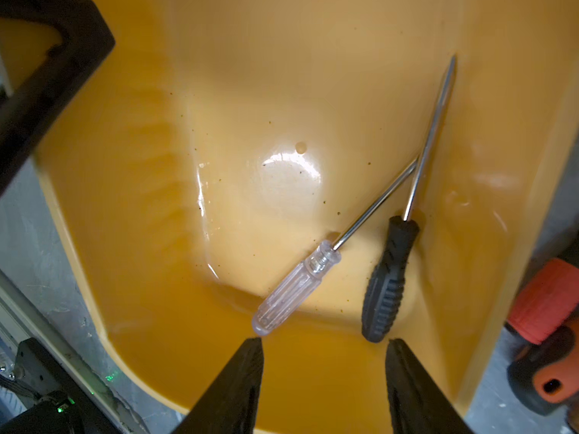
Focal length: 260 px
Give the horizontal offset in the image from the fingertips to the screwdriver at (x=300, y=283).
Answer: left 1.0 cm
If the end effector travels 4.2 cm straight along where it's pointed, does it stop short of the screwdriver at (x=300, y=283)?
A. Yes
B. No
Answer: A.
